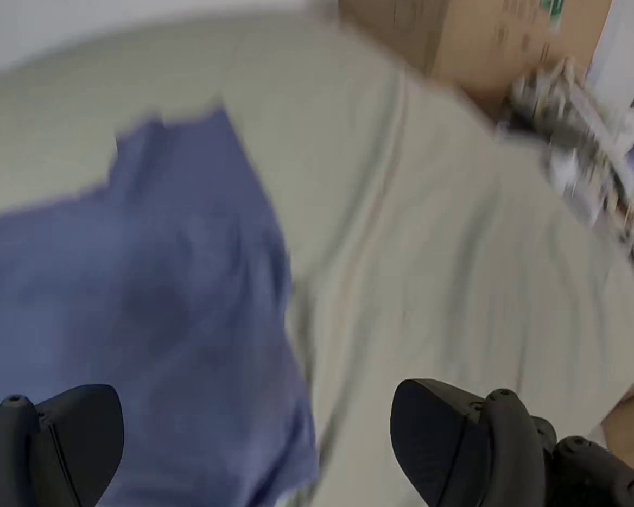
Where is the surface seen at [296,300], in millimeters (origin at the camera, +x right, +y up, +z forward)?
(-16, -40, 256)

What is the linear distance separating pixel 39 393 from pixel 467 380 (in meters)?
0.367

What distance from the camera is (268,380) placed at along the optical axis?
8.54 inches

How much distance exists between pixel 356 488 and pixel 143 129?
0.464 metres

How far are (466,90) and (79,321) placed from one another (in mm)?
775

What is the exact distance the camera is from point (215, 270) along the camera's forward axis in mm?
259

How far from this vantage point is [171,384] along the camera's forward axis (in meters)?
0.201

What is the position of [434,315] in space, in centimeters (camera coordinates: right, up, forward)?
(10.9, -5.7, 27.1)

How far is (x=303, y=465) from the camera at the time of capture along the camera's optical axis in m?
0.188

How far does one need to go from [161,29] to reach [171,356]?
0.864m

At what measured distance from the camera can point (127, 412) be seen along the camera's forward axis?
182 millimetres

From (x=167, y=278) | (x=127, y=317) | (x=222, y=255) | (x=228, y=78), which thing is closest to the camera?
(x=127, y=317)

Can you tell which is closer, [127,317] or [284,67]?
[127,317]

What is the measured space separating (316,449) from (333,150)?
1.051 ft

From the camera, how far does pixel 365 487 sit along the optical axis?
0.186m

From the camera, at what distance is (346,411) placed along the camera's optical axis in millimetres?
216

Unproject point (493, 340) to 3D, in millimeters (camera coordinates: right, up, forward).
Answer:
(174, -83, 268)

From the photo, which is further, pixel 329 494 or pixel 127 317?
pixel 127 317

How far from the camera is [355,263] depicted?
286 millimetres

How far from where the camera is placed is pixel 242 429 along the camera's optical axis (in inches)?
7.63

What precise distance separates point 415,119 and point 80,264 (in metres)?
0.495

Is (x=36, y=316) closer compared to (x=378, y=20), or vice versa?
(x=36, y=316)

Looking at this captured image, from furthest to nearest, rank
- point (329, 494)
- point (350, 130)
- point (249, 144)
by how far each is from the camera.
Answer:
point (350, 130) > point (249, 144) > point (329, 494)
